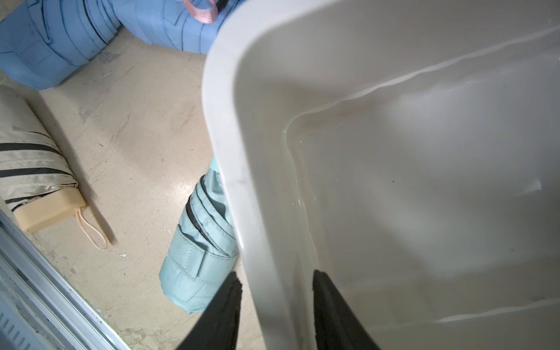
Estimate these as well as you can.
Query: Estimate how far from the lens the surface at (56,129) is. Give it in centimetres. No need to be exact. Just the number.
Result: 25
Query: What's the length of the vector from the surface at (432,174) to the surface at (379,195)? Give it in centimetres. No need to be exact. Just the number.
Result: 5
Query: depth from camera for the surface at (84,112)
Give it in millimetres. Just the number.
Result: 241
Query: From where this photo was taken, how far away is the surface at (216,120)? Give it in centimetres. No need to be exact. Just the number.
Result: 7
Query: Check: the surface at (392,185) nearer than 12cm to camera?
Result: No.
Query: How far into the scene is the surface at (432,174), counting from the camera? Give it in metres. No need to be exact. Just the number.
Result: 0.19
